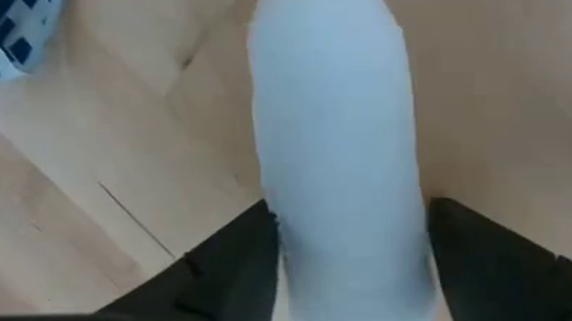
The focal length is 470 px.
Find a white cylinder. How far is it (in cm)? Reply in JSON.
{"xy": [340, 146], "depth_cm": 9.2}
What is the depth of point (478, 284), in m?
0.084
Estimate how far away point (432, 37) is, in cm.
10.1
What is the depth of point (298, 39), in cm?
9.0
